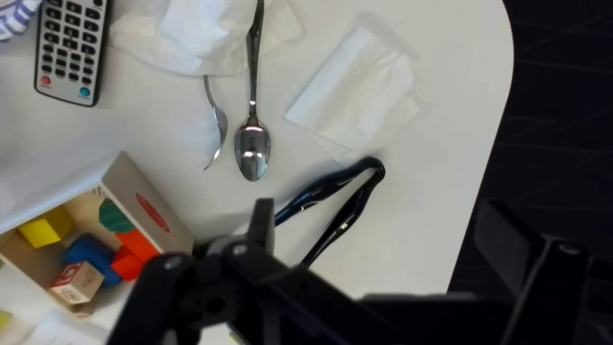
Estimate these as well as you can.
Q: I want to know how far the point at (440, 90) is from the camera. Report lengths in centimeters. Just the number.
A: 39.4
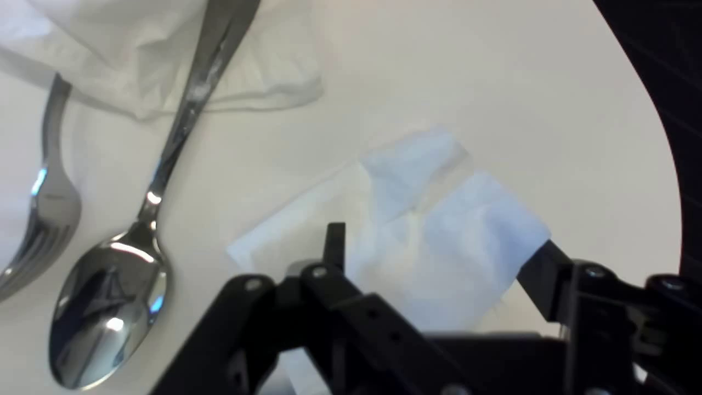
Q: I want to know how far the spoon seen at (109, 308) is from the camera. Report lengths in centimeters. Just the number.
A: 15.0
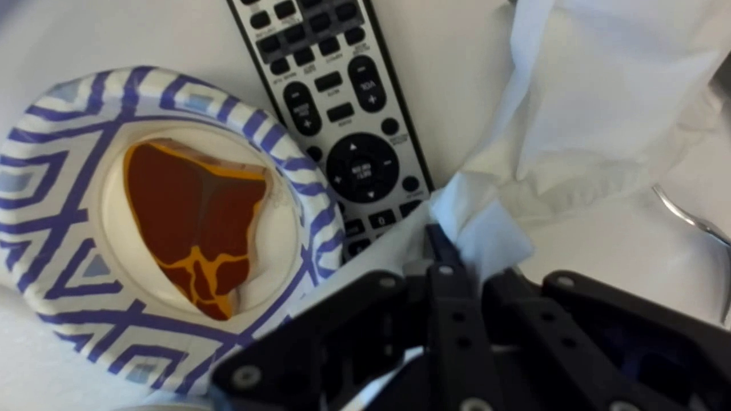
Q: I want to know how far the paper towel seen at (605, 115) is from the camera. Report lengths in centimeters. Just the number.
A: 15.3
